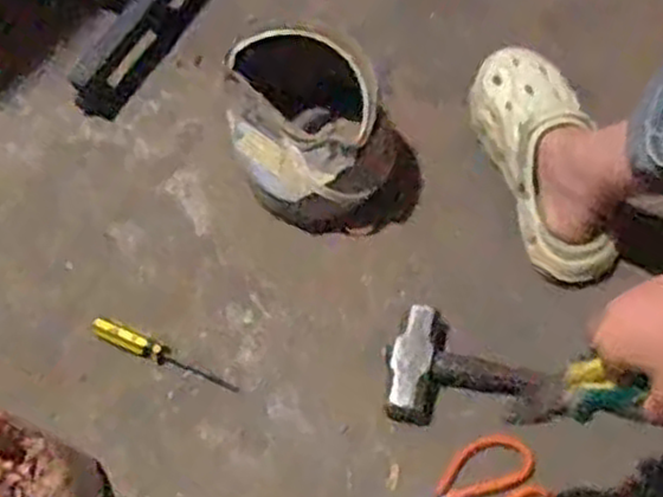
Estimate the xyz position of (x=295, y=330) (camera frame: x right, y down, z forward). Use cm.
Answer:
(-3.7, 8.5, 87.3)

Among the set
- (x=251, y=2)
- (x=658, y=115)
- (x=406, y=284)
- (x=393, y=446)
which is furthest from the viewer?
(x=251, y=2)

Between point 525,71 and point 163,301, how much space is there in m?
0.445

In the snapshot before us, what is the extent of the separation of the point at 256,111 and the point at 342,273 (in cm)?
19.1

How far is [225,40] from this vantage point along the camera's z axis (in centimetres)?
99.3

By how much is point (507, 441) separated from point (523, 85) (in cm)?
36.5

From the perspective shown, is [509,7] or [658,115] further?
[509,7]

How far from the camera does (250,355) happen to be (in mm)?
858

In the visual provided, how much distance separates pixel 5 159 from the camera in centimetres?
96.7

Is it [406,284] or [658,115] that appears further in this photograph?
[406,284]

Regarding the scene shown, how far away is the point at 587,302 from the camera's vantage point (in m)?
0.855

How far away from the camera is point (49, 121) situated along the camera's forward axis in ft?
3.212

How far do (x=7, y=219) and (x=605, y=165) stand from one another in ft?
2.053

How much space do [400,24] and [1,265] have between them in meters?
0.555

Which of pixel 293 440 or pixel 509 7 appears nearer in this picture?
pixel 293 440

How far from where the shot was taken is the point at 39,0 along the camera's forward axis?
0.983 metres

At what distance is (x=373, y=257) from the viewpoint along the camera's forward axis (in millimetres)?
911

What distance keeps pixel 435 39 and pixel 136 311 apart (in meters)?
0.514

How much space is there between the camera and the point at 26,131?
97.7 centimetres

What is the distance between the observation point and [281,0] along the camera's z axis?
1.042 m

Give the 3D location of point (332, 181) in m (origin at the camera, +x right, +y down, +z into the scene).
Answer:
(0.001, -0.065, 0.827)

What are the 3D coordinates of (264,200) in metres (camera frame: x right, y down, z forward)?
(-0.071, -0.051, 0.926)

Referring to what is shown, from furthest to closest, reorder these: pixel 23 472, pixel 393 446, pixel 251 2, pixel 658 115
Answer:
pixel 251 2 → pixel 393 446 → pixel 23 472 → pixel 658 115
